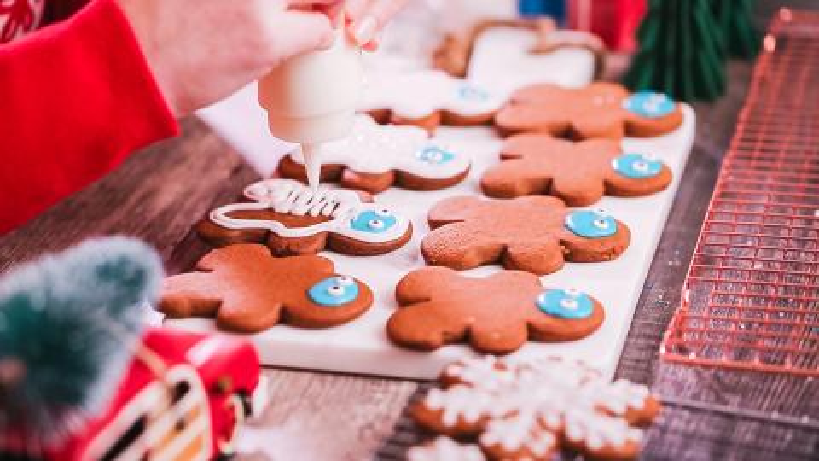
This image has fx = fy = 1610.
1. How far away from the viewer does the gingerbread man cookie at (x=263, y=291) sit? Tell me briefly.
Somewhere near 0.715 meters.
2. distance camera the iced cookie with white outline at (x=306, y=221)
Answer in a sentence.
Its depth is about 0.773 meters.
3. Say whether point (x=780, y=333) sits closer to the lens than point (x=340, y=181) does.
Yes.
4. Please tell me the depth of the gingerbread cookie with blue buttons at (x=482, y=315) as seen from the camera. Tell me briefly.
Close to 0.690 meters.
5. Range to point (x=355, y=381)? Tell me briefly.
Around 0.688 meters.
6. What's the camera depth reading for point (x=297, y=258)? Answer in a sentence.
Point (x=297, y=258) sits about 0.740 meters away.
